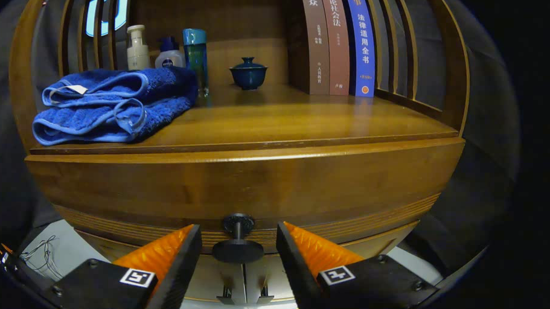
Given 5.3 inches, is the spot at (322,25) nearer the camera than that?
no
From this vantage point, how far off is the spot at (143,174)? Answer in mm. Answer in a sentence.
Relative to the camera, the spot at (143,174) sits at a depth of 109 millimetres.
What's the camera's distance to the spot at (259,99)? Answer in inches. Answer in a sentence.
The camera is separated from the spot at (259,99) by 10.2 inches.
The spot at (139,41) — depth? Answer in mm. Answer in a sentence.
The range from the camera to the spot at (139,41) is 232 millimetres.
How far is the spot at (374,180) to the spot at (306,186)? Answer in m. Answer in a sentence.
A string stretched from the spot at (374,180) to the spot at (306,186) would measure 0.056 metres.
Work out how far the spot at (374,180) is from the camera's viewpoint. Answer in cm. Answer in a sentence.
The spot at (374,180) appears at a camera distance of 13.7 centimetres.
